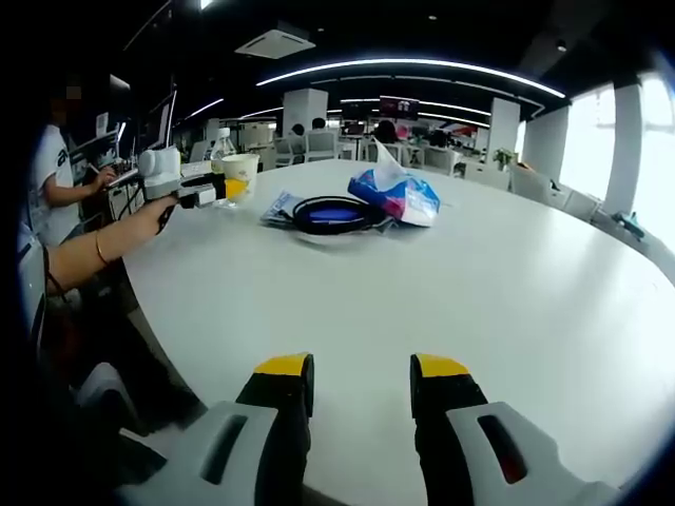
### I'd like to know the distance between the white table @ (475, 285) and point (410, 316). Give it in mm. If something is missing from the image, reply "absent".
104

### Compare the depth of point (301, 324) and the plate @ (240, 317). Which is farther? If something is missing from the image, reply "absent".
absent

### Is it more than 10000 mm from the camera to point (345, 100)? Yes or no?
No

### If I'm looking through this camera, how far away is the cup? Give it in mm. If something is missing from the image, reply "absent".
338

